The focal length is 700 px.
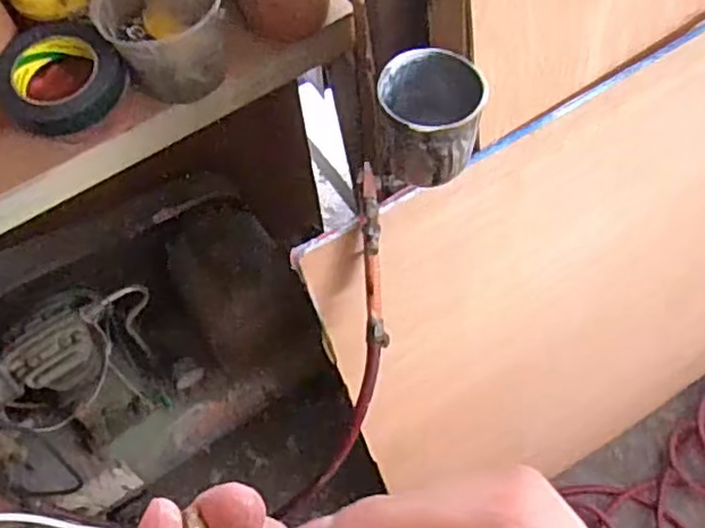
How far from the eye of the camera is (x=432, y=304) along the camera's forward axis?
2.454ft

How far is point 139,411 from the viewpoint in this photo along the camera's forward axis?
107.3 cm

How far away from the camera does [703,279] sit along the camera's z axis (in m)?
1.127

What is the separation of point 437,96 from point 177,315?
64.3 cm

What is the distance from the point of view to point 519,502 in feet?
0.451

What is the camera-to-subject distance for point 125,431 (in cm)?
106.5

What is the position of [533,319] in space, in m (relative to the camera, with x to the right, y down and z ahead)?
(0.232, 0.071, 0.897)

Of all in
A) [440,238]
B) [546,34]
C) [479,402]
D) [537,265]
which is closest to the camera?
[546,34]

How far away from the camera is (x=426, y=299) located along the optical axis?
735mm

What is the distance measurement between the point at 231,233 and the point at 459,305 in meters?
0.435

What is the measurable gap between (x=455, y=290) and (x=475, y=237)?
78 millimetres

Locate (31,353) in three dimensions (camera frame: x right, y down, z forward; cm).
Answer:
(-41.0, 11.4, 89.4)

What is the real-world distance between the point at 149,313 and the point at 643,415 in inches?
36.75

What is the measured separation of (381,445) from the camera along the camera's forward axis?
0.886m

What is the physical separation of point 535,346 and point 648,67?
0.405 m

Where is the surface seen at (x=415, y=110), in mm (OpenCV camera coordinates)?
(53, -128, 586)

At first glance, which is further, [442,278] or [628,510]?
[628,510]

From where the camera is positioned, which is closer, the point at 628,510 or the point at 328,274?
the point at 328,274

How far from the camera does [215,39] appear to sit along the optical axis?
72.7 cm

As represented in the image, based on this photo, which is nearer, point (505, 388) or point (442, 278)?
point (442, 278)

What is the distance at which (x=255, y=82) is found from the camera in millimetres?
779

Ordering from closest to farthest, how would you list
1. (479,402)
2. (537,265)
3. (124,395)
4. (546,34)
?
(546,34) → (537,265) → (479,402) → (124,395)

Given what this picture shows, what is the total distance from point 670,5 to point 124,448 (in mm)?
933
